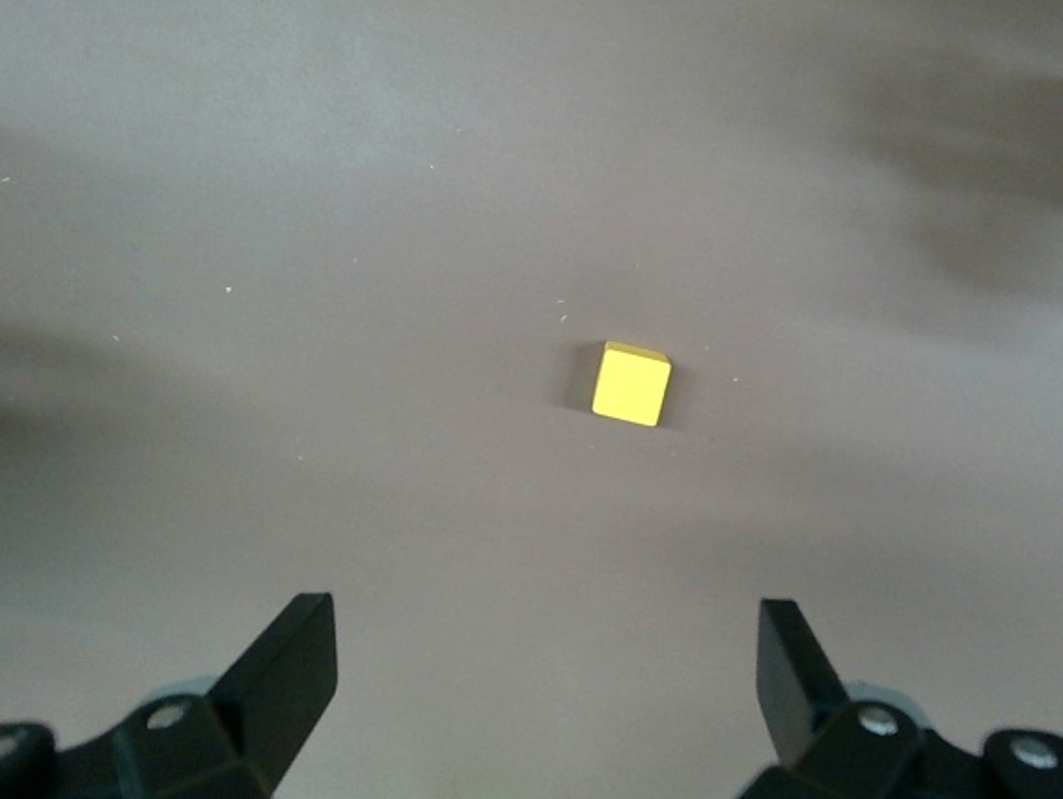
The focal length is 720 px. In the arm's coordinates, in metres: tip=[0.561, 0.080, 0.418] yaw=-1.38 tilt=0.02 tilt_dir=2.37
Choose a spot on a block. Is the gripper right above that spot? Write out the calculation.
Block: pixel (633, 385)
Spot straight below the gripper: (590, 362)
Offset right in the image ≈ 0.032 m
Offset up in the image ≈ -0.011 m
Image right, in the arm's axes = (cos(yaw), sin(yaw)) = (cos(-1.38), sin(-1.38)) = (0.190, -0.982)
Image up, in the arm's axes = (-sin(yaw), cos(yaw)) = (0.982, 0.190)
Move = offset right * image right + offset up * image up = 0.032 * (0.190, -0.982) + (-0.011) * (0.982, 0.190) = (-0.005, -0.034) m
New position = tip + move = (0.561, 0.080) + (-0.005, -0.034) = (0.556, 0.046) m
Distance to move = sqrt((-0.005)^2 + (-0.034)^2) = 0.034 m
Lined up (within 0.02 m)? 0.034 >= 0.02, so no
